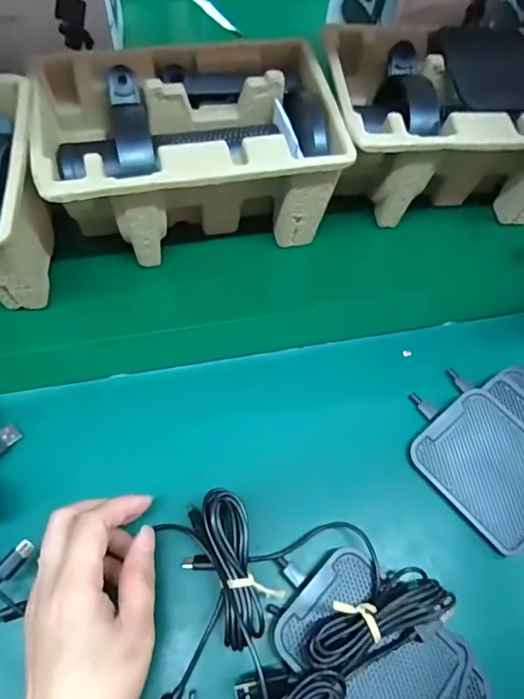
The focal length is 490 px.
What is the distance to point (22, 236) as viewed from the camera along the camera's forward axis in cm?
33.9

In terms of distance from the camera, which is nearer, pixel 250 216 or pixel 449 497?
pixel 449 497

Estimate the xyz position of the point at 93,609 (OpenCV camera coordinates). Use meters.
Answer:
(-0.084, 0.129, 0.242)

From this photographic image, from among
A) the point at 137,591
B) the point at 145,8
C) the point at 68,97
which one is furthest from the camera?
the point at 145,8

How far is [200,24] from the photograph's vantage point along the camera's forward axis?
59.7 cm

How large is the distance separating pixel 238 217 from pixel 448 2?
13.45 inches

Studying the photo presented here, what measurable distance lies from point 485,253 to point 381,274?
0.103 metres

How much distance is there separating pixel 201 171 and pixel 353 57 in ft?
0.649

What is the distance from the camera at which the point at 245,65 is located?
414 millimetres

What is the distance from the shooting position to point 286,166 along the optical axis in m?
0.356

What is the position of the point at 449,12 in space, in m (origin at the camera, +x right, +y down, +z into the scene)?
(0.203, -0.364, 0.543)

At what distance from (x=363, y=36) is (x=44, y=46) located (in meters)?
0.309

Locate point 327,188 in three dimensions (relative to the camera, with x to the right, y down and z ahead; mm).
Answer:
(51, -126, 389)

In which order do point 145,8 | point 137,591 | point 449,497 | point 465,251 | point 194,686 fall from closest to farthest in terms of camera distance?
point 137,591
point 194,686
point 449,497
point 465,251
point 145,8

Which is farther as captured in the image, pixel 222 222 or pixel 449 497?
pixel 222 222

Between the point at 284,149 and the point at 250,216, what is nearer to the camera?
the point at 284,149

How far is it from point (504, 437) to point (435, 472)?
0.189 ft

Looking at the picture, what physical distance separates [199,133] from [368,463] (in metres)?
0.303

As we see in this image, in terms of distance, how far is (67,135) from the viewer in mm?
411

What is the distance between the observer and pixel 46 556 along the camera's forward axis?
0.873 feet

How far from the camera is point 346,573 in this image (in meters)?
0.311

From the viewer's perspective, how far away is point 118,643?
238 millimetres

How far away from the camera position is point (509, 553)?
0.333m
